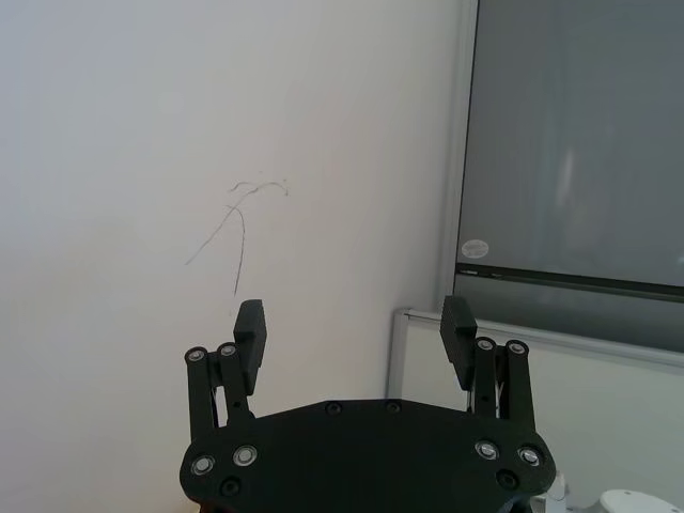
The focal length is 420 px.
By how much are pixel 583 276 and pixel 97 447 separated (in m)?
1.102

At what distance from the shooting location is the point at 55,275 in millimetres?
336

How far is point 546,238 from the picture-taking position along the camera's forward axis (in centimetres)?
110.2

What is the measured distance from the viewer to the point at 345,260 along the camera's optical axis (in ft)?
2.325

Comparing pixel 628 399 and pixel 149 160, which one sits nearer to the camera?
pixel 149 160

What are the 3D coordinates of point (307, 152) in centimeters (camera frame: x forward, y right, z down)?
(57.1, -4.6, -14.3)

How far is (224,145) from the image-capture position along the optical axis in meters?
0.449

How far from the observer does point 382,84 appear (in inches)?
28.19

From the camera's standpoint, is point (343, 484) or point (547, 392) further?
point (547, 392)

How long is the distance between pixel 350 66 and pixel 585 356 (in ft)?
2.397

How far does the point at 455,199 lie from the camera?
1130mm

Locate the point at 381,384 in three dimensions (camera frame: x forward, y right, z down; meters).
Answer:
(0.909, 0.086, 0.273)

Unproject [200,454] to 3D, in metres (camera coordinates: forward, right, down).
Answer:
(0.110, -0.037, 0.052)

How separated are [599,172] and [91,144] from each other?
1.085m

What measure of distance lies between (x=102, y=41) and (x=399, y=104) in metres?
0.555

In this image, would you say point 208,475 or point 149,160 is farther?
point 149,160

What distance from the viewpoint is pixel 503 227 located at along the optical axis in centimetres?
114.5

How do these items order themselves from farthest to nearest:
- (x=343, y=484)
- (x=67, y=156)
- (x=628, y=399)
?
1. (x=628, y=399)
2. (x=67, y=156)
3. (x=343, y=484)

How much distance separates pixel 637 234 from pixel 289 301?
90.1 centimetres

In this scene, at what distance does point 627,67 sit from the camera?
3.136 feet

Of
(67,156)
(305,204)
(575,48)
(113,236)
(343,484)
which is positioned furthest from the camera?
(575,48)

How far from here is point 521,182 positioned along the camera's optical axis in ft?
3.619

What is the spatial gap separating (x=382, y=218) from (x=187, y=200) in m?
0.441
